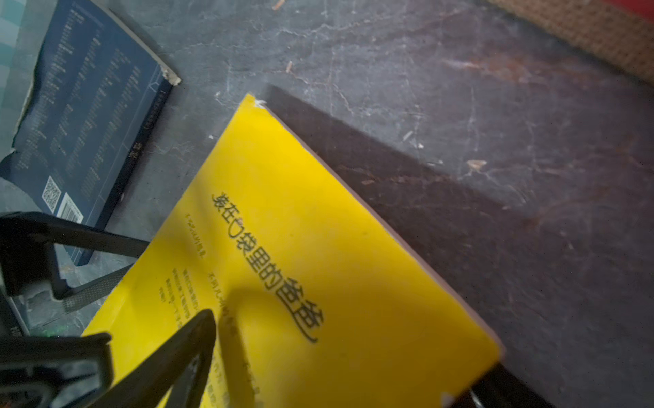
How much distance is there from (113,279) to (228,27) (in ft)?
0.593

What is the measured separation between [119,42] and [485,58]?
25.9cm

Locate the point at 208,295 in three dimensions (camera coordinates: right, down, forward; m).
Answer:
(-0.047, 0.038, 0.094)

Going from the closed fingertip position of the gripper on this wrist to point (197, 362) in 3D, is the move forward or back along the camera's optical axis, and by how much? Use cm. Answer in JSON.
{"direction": "back", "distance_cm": 1.7}

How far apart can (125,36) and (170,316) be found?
0.209 metres

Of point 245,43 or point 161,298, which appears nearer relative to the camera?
point 161,298

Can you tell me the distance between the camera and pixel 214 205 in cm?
10.9

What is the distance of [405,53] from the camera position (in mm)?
112

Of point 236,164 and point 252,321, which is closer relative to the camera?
point 252,321

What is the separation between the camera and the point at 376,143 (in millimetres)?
116

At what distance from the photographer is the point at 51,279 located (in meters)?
0.140

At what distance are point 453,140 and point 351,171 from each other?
4.8 centimetres

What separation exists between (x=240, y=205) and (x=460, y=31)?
0.403ft

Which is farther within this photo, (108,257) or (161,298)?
(108,257)

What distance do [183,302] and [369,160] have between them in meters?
0.106

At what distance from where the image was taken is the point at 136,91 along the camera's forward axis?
0.585 feet

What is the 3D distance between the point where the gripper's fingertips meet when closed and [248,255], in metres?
0.042

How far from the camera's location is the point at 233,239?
0.096 meters

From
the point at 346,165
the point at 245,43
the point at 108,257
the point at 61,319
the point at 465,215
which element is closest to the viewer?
the point at 465,215

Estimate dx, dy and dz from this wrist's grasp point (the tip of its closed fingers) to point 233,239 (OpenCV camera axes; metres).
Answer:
(-0.037, -0.035, 0.001)

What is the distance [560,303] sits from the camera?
0.287 ft

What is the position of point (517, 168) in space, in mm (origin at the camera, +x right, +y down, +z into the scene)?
(81, -11, 94)

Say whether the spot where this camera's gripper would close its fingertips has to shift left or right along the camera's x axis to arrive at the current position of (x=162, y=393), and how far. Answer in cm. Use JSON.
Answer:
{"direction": "left", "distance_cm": 4.3}

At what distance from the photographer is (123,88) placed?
0.183 meters

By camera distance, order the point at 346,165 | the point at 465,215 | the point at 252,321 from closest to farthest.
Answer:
the point at 252,321, the point at 465,215, the point at 346,165

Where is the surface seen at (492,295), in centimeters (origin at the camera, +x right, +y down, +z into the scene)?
(7.1, 3.8, 9.6)

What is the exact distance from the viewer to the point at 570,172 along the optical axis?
8.8 cm
